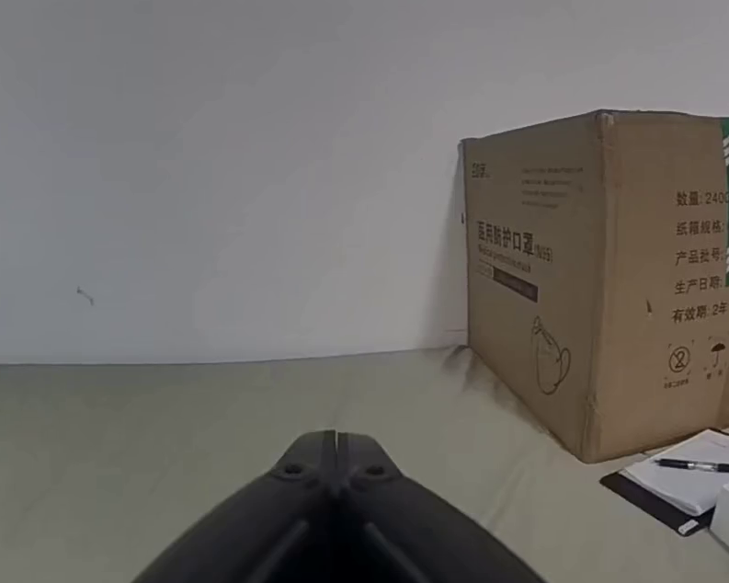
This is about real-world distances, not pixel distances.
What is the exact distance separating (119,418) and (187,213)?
19.54 inches

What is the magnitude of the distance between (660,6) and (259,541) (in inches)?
63.53

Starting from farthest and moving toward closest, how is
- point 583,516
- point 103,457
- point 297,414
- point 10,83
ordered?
point 10,83
point 297,414
point 103,457
point 583,516

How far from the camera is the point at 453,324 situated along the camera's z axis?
50.45 inches

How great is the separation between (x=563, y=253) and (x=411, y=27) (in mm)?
693

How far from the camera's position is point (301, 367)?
115.9 cm

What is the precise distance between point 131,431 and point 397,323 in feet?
2.180

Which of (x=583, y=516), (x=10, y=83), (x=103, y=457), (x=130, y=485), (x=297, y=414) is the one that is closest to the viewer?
(x=583, y=516)

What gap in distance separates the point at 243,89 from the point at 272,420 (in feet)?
2.372

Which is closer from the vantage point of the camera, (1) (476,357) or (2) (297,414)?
(2) (297,414)

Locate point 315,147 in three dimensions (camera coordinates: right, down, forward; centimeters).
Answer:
(-11.0, -32.6, 115.3)

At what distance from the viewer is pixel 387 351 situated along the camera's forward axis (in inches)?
49.66

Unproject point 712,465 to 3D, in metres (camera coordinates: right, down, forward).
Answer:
(0.478, 0.253, 0.604)

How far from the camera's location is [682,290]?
0.669 m

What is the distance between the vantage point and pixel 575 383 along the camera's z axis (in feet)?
2.445

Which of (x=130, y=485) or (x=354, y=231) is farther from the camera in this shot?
(x=354, y=231)

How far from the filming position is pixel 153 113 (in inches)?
42.68

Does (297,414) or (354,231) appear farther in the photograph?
(354,231)

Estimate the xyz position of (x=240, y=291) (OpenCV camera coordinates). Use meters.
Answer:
(-0.287, 0.002, 1.193)

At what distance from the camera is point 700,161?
634 mm

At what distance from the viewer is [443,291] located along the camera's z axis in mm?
1262

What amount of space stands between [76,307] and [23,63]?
62.0cm

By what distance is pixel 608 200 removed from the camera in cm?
63.1
